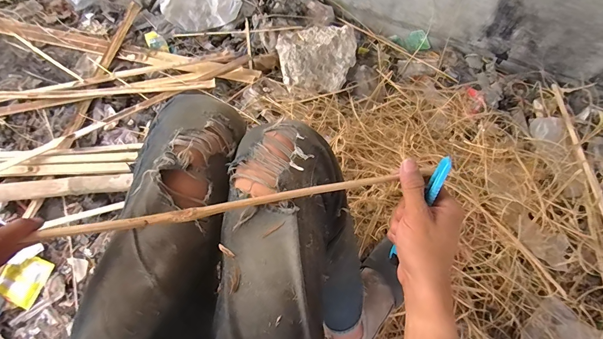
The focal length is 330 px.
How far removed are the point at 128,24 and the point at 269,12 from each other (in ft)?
1.41

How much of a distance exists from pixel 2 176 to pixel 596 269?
4.624 ft

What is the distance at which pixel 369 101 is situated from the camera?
0.92 m

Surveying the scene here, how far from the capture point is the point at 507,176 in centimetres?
85.8

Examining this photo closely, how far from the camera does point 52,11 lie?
40.36 inches

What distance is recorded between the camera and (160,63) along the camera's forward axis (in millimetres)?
944

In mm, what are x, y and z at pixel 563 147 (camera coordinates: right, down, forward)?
(686, -58, 864)

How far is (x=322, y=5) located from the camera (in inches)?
39.58

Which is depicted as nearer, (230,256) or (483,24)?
(230,256)

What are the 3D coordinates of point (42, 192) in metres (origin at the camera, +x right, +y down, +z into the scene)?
(-0.601, 0.054, 0.767)

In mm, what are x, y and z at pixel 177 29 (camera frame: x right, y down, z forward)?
(-386, -433, 1026)

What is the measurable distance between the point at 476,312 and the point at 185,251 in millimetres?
648

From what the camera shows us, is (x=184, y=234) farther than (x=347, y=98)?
No

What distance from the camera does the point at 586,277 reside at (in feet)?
2.52

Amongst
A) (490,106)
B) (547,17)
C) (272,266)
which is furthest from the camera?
(490,106)

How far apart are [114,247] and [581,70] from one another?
115.7 centimetres

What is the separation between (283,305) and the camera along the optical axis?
1.134 ft

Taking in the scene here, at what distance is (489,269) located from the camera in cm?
75.1

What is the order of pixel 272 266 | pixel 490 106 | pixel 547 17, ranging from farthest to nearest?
pixel 490 106, pixel 547 17, pixel 272 266

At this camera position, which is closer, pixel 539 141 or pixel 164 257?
pixel 164 257

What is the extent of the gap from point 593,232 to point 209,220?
0.91 metres

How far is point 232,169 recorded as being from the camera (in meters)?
0.38
